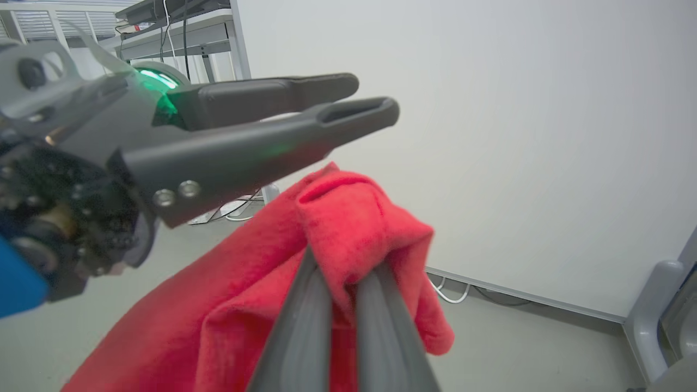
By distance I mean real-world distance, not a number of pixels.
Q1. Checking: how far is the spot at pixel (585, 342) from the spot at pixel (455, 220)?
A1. It comes to 40.3 centimeters.

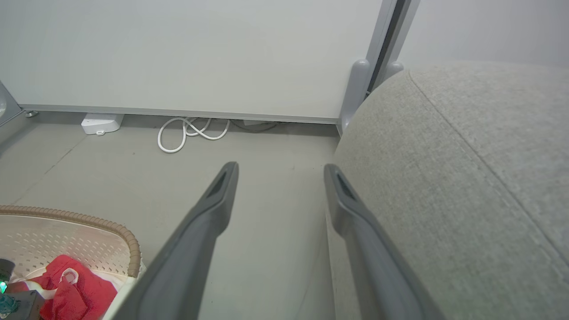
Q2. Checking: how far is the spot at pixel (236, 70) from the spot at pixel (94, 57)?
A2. It comes to 33.6 centimeters.

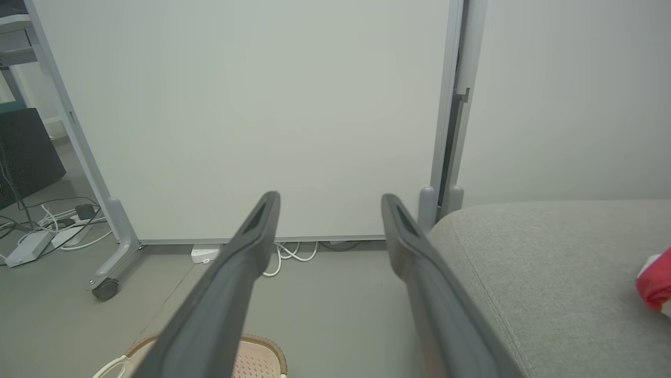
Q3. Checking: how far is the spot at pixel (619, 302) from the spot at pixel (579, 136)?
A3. It comes to 60.3 centimeters.

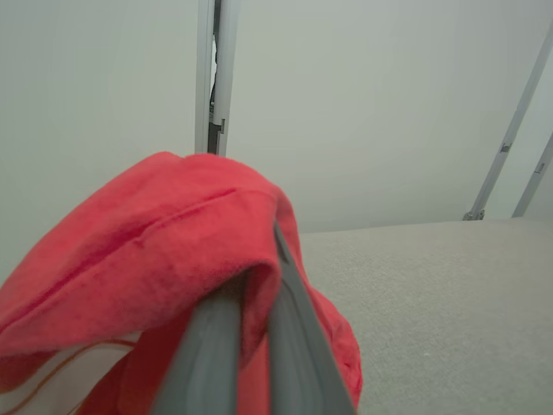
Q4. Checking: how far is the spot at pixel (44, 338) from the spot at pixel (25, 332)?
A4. It comes to 0.6 centimeters.

